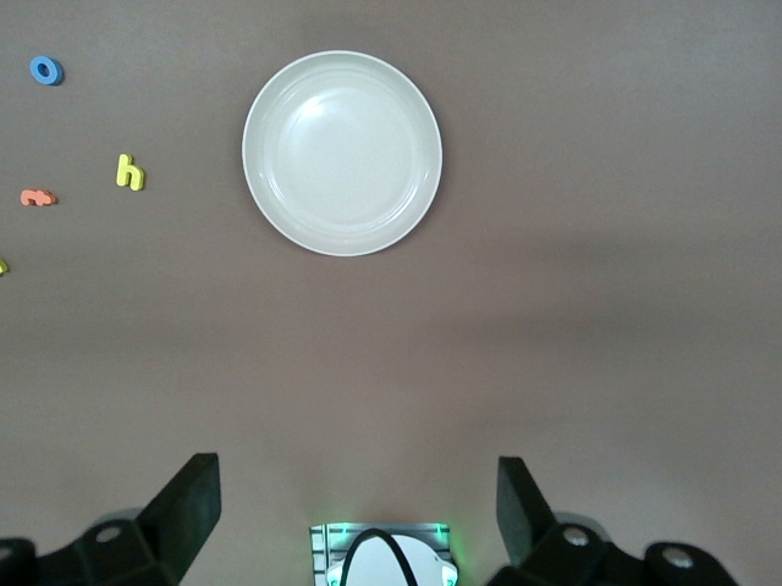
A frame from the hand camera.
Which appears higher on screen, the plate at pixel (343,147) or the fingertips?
the plate at pixel (343,147)

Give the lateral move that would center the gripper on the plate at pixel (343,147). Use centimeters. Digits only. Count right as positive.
-4

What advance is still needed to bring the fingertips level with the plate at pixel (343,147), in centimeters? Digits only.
34

